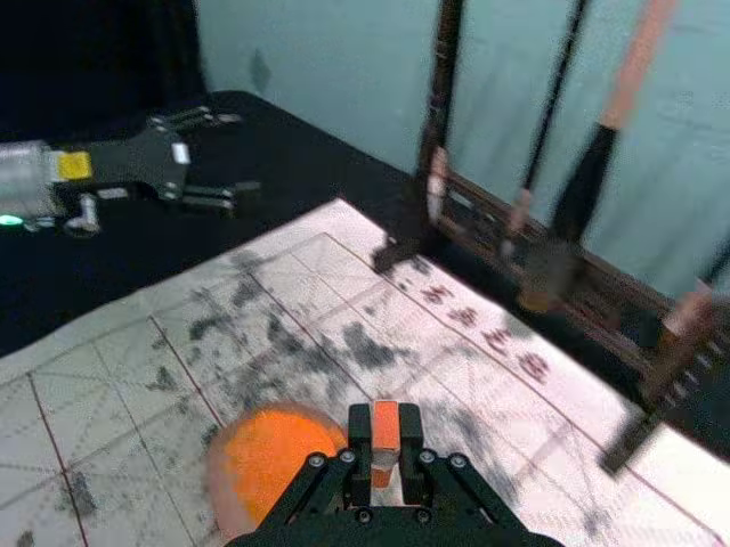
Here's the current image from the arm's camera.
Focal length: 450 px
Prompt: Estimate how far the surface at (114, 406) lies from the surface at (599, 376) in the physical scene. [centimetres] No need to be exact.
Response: Approximately 37 centimetres

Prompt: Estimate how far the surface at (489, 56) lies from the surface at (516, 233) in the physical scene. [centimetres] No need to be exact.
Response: Approximately 21 centimetres

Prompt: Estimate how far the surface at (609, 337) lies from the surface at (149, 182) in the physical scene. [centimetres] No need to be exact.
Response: Approximately 35 centimetres

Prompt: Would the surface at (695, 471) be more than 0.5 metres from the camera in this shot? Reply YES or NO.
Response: NO

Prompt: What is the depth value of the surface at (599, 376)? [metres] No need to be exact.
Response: Approximately 0.35 metres

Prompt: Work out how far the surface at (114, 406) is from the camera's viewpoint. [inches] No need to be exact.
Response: Approximately 13 inches

